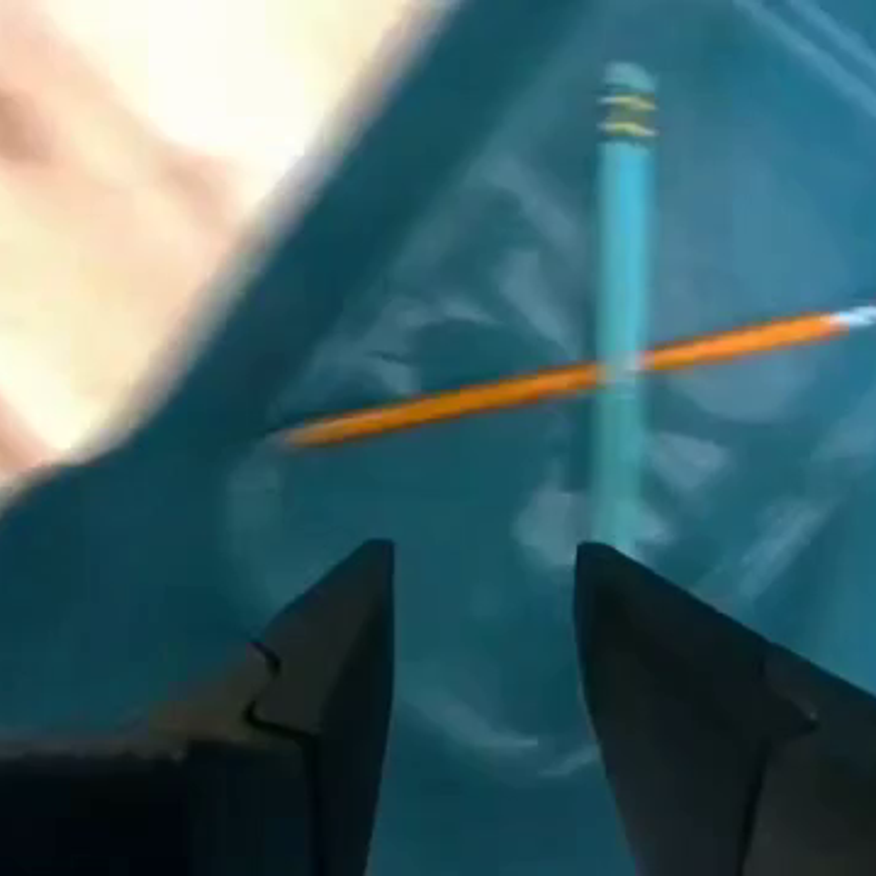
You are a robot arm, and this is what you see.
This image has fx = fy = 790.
Operator: To grab the greenish pencil at 624,293, should the gripper head right or left in the camera's view?
Robot: right
Operator: Suppose someone pokes the greenish pencil at 624,293 so it slides left in the picture; does it go away from the centre or toward the centre of the frame?
Robot: toward the centre
Operator: The orange pencil at 580,378 would end up on which side, left or right, if the picture were turned through 360°?
Robot: right
